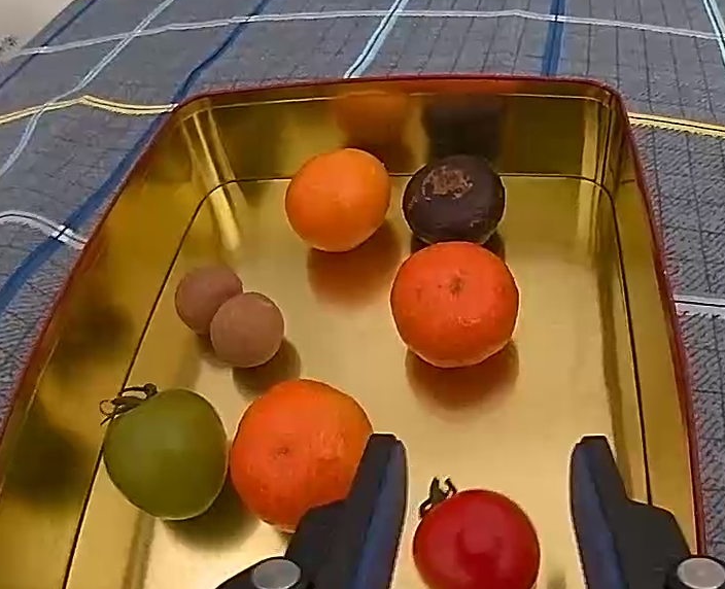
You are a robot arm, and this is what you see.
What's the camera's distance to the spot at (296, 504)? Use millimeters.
156
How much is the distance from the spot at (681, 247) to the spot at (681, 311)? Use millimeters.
33
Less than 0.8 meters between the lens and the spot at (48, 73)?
Yep.
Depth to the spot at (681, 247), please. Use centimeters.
22.0
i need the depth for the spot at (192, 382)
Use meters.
0.218
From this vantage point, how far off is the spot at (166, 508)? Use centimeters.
16.8
